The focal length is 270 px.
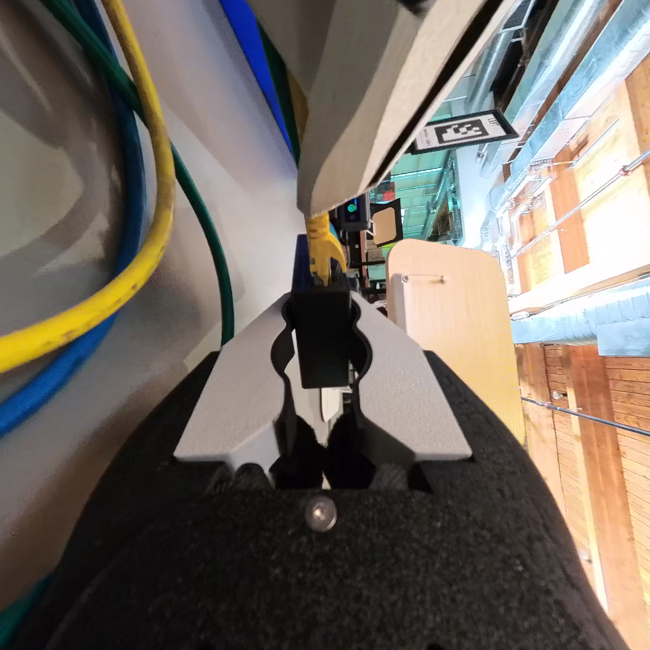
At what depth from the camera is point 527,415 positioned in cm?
465.4

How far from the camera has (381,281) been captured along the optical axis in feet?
9.535

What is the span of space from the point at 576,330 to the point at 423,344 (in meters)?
3.129

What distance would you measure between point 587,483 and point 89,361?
4.909m

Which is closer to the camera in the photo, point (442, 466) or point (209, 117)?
point (442, 466)

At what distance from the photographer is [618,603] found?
3.085 meters

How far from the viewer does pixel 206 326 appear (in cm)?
15.0

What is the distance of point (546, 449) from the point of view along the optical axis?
14.612 feet

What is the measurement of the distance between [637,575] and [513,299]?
11.508 feet

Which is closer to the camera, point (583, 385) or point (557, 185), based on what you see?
point (583, 385)

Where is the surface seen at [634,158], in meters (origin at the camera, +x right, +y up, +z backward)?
(2.853, 1.535, -2.510)

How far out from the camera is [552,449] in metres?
4.426

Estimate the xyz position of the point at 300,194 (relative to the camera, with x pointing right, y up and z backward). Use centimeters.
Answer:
(-0.8, 4.1, -8.6)

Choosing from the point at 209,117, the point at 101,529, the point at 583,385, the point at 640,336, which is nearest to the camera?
the point at 101,529

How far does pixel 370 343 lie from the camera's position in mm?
98

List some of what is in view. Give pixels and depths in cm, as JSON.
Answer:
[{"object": "switch", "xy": [322, 337], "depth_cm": 11.9}]

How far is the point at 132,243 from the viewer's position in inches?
3.99

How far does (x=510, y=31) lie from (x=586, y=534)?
716.6cm
